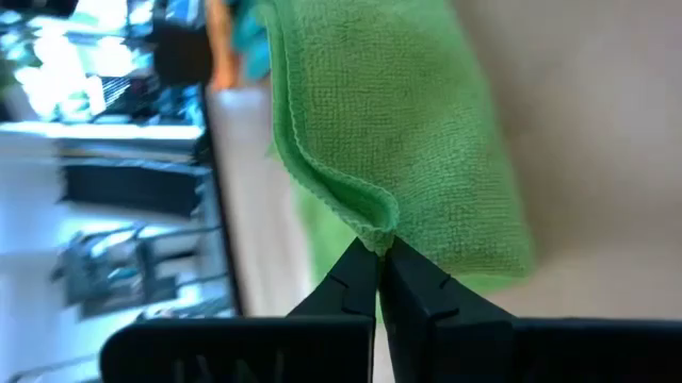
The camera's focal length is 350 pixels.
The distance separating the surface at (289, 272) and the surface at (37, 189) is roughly 463.8 centimeters.
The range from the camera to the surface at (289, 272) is 39.1 centimeters.
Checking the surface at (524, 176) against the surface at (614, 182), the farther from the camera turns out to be the surface at (524, 176).
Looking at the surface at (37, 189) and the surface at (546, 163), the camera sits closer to the surface at (546, 163).
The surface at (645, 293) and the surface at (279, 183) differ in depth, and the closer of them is the surface at (645, 293).
